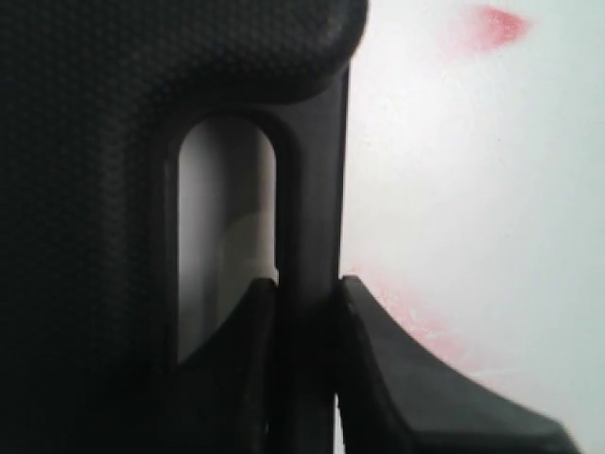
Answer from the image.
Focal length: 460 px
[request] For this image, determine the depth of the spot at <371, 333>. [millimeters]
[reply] About 86 millimeters
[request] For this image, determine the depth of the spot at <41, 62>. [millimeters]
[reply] About 74 millimeters
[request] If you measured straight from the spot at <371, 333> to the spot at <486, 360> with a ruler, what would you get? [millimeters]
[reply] About 99 millimeters
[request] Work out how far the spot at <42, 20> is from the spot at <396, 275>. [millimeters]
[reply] About 118 millimeters
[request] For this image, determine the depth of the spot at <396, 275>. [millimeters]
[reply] About 152 millimeters
